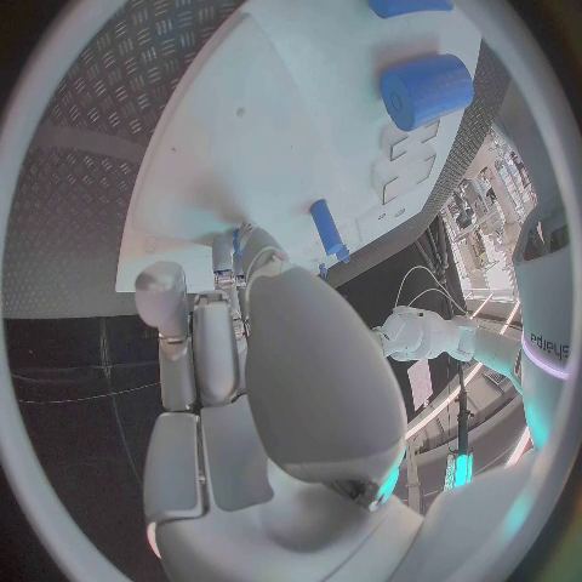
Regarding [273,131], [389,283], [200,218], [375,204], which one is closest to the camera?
[273,131]

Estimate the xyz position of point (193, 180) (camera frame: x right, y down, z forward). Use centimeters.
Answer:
(-5.4, -5.2, 7.9)

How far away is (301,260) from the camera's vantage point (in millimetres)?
272

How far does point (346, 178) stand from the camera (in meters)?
0.131

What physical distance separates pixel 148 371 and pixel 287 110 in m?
0.934

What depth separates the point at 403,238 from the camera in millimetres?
449

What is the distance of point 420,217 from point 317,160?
399 millimetres

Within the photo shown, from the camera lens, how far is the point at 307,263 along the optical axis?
11.82 inches

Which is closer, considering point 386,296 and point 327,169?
point 327,169

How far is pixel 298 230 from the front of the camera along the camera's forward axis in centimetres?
18.3

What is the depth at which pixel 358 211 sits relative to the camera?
0.629 ft

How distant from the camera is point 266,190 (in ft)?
0.365

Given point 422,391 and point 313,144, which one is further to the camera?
point 422,391

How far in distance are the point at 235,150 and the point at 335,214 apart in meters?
0.134

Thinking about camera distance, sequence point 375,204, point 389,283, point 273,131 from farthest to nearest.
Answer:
1. point 389,283
2. point 375,204
3. point 273,131

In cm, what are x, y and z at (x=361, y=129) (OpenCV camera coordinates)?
(5.5, -9.3, 8.9)

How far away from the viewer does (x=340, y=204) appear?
0.539ft

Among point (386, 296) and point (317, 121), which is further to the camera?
point (386, 296)

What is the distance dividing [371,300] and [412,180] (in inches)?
28.66

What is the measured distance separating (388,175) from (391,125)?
0.040m

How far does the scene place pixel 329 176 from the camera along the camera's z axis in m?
0.122

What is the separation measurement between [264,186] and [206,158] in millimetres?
45

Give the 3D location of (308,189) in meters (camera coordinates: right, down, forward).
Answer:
(0.019, -0.068, 0.128)
